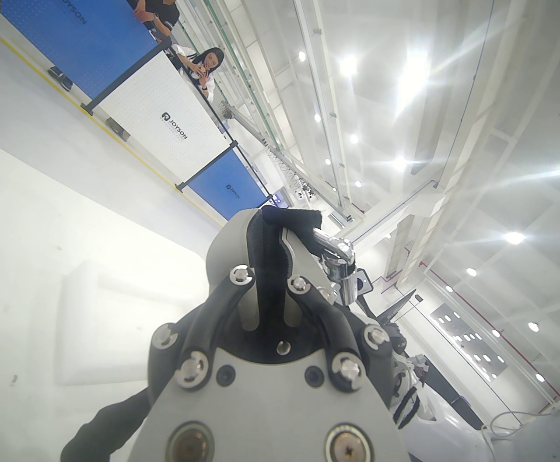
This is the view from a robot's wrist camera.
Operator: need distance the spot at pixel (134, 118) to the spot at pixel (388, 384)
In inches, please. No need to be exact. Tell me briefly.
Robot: distance from the spot at pixel (134, 118) to the spot at pixel (388, 384) is roughly 127 in
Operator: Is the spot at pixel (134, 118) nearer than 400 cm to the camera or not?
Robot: yes
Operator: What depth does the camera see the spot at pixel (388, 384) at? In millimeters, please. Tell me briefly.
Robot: From where the picture was taken, the spot at pixel (388, 384) is about 63 mm away.
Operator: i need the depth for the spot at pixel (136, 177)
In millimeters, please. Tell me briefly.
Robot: Measured from the camera, the spot at pixel (136, 177) is 2284 mm away.
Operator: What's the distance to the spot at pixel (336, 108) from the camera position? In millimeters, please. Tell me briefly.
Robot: From the viewpoint of this photo, the spot at pixel (336, 108) is 4374 mm away.
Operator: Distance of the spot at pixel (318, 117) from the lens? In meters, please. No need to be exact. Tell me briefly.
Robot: The estimated depth of the spot at pixel (318, 117) from the camera is 5.15 m.
